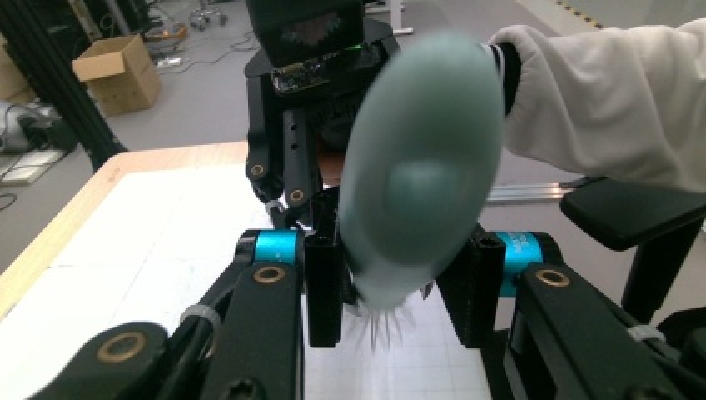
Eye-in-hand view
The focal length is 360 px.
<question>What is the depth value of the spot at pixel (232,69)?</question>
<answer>Around 2460 mm.</answer>
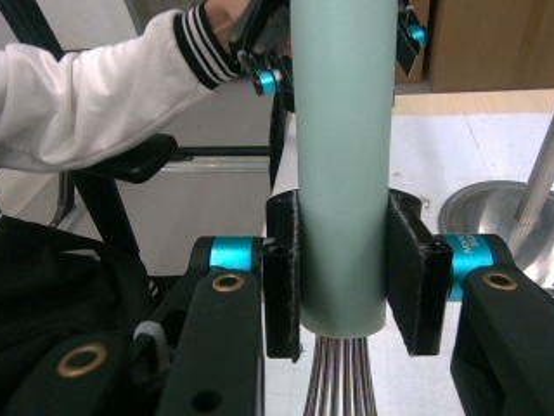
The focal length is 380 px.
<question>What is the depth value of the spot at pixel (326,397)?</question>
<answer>Around 92 mm.</answer>
